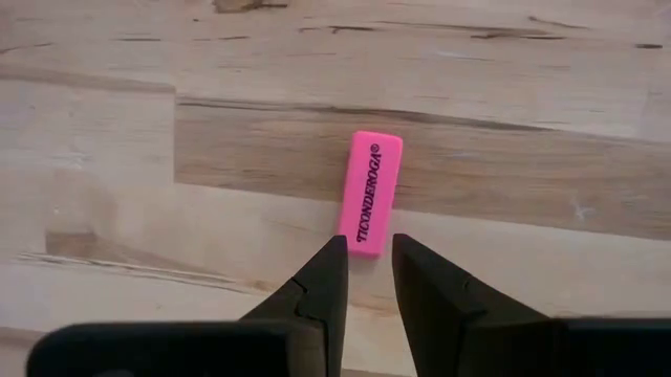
distance camera to the point at column 621, row 59: 0.142 meters
distance the eraser seen at column 373, row 193 to the point at column 341, row 302: 0.074 meters
the eraser seen at column 373, row 193 depth (from camera): 0.147 meters
measured depth of the point at column 147, row 134: 0.157 meters
nearest to cam (the point at column 142, row 72|the point at column 341, row 302): the point at column 341, row 302
camera depth of the point at column 296, row 182: 0.159 meters
depth to the point at column 33, row 286: 0.176 meters
